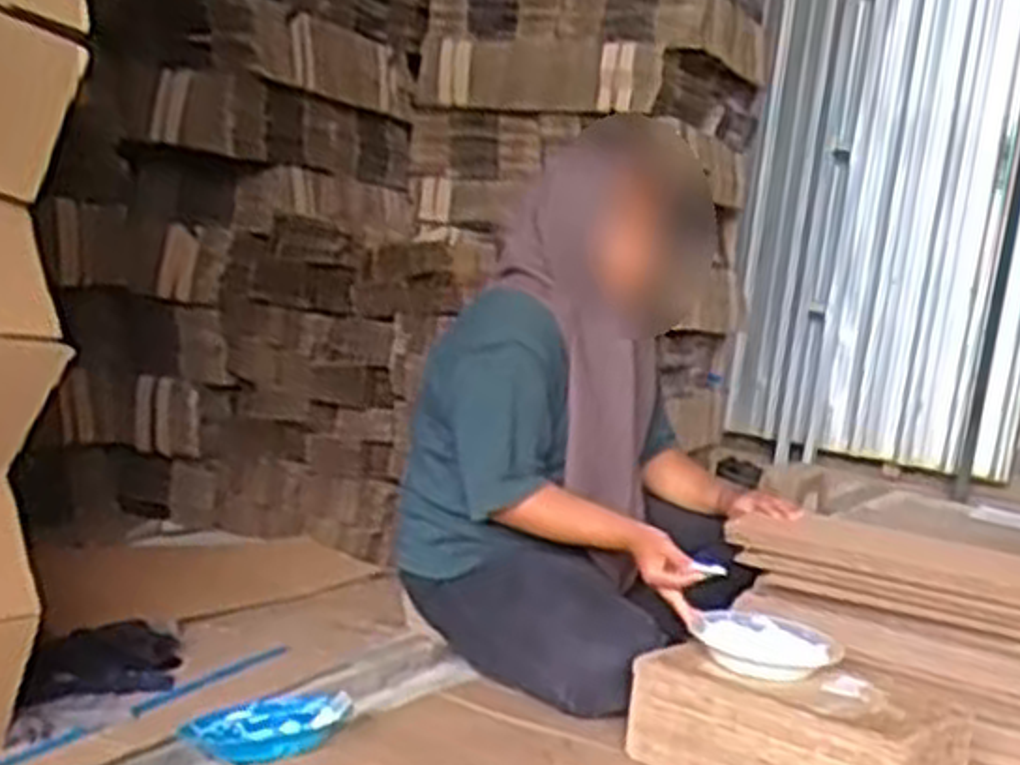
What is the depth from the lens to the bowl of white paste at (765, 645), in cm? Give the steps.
Edge pixels: (689, 628), (841, 659)
Real size across the view ≈ 21.2 cm
Size in the image = √((841 − 689)² + (659 − 628)²) = 155 px
Focal length ≈ 1340 px
Distance = focal length × real size / size in the image = 1340 × 21.2 / 155 = 183.3 cm
